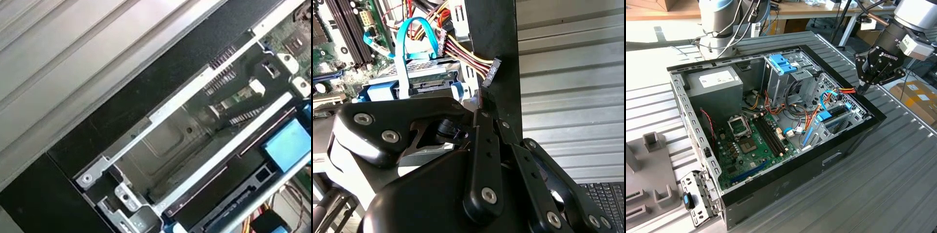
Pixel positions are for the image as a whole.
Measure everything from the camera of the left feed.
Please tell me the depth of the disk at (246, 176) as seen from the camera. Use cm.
20.6 centimetres
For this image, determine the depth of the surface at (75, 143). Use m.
0.177 metres
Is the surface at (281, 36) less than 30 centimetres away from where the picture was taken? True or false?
False
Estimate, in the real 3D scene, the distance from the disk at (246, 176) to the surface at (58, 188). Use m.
0.108 metres
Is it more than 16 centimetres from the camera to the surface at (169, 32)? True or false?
True
